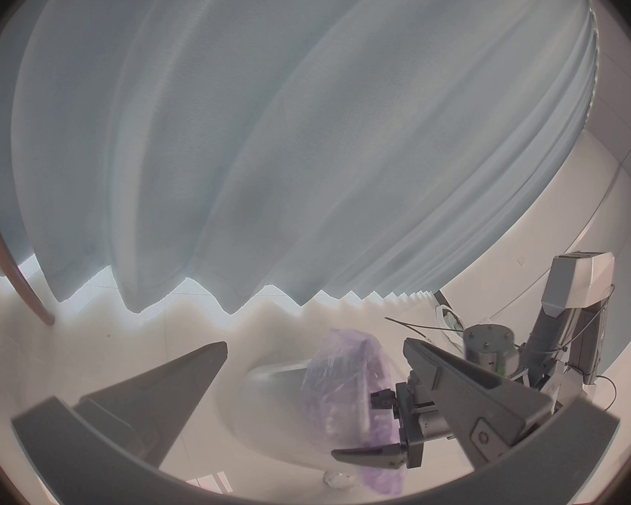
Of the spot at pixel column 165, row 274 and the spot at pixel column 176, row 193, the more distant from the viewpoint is the spot at pixel column 165, row 274.
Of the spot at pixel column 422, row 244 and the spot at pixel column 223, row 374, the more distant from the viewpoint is the spot at pixel column 422, row 244.
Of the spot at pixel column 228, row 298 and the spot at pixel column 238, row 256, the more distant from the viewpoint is the spot at pixel column 228, row 298.
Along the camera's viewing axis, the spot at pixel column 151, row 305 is 14.0 inches out.
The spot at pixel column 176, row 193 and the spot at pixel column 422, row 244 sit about 30.9 inches from each other.
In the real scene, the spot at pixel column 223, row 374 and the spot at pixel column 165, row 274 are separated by 10.2 inches, point to point.
